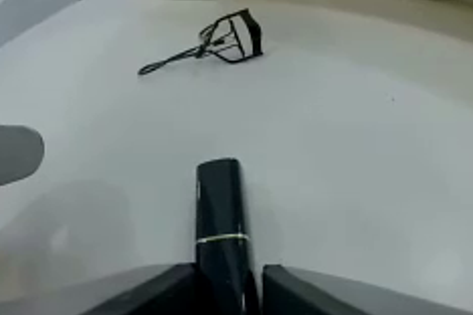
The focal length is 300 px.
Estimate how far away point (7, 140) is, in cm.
11.6
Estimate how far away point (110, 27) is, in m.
0.339
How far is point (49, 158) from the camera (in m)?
0.194
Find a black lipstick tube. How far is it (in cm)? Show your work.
Location: (223, 245)
Edge pixels: (196, 256), (249, 254)
Apparent span = sqrt((249 - 196)^2 + (256 - 254)^2) = 53 px
Real span ≈ 2.0 cm
Distance from the camera = focal length * real span / apparent span = 300 * 2.0 / 53 = 11.3 cm
